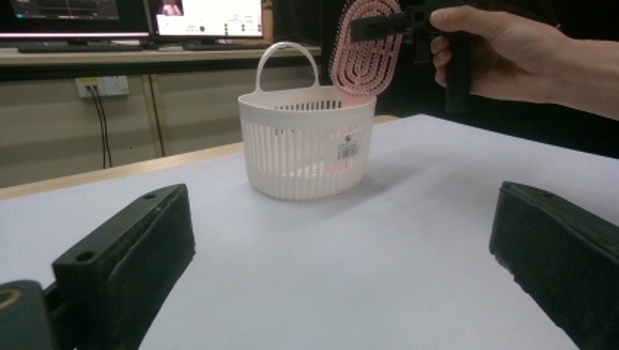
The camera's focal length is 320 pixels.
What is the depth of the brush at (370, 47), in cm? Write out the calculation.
True size ≈ 7.1 cm
Opposite edges: (335, 40), (398, 54)
Apparent size = sqrt((398 - 335)^2 + (54 - 40)^2) = 65 px
Depth = focal length * true size / apparent size = 320 * 7.1 / 65 = 35.0 cm
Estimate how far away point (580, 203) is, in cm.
35.4
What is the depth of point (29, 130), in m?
1.138
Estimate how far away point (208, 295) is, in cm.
22.1
